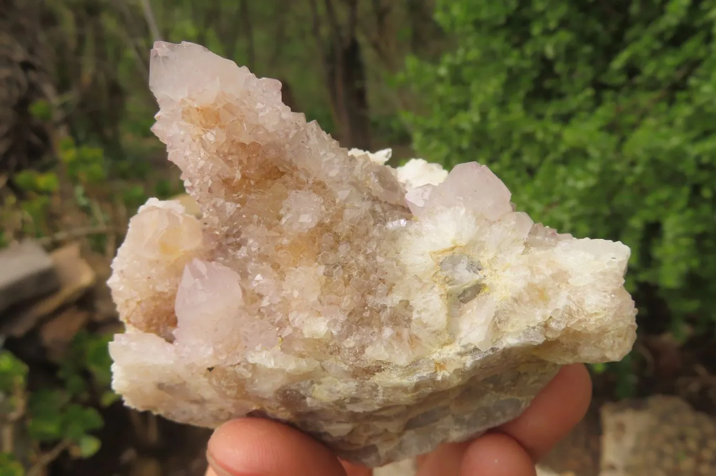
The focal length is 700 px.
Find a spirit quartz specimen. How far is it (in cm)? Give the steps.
Position in the image: (342, 282)
Edges: (131, 221), (618, 358)
Apparent size = sqrt((618 - 131)^2 + (358 - 221)^2) = 506 px
Actual size ≈ 10.2 cm
Distance = focal length * actual size / apparent size = 700 * 10.2 / 506 = 14.1 cm
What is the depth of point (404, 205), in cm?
15.0
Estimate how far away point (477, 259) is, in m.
0.140
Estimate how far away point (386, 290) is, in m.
0.142
